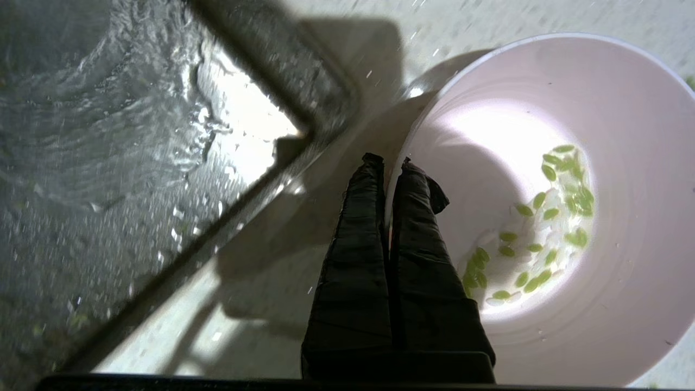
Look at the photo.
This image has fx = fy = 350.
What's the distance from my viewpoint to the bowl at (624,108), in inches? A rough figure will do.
6
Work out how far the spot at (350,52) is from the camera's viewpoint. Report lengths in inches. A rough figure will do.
6
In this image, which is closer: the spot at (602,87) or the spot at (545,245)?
spot at (602,87)
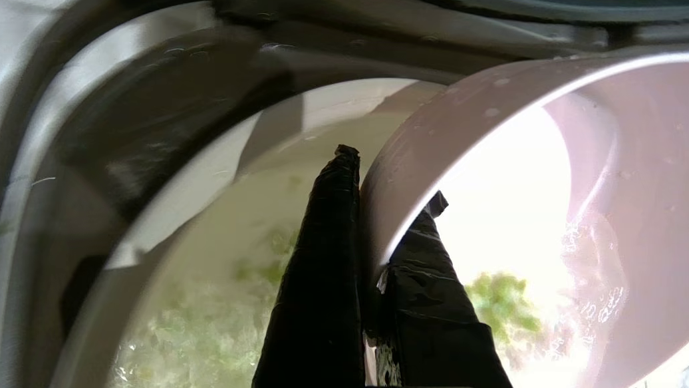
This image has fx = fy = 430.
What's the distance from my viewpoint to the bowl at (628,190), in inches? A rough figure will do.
6
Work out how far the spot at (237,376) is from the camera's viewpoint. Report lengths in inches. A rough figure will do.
9
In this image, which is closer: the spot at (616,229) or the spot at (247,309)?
spot at (616,229)
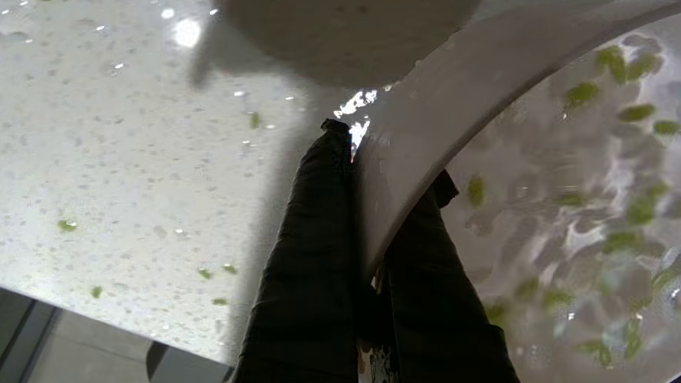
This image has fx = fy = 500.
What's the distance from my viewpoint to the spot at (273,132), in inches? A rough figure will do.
9
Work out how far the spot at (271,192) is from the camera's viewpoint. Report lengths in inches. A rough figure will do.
10
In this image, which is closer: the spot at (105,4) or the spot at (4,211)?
spot at (105,4)
